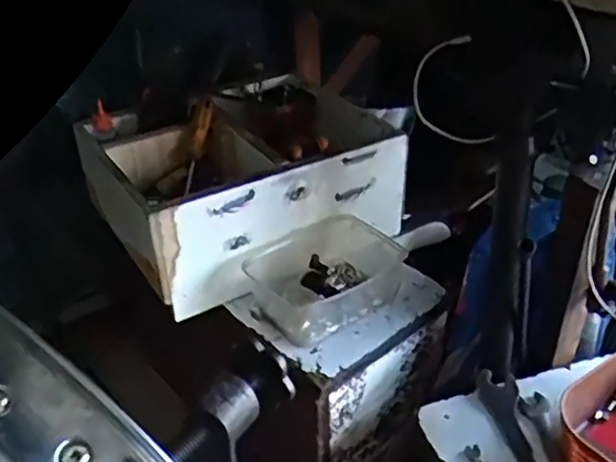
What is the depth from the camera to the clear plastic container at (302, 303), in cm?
80.6
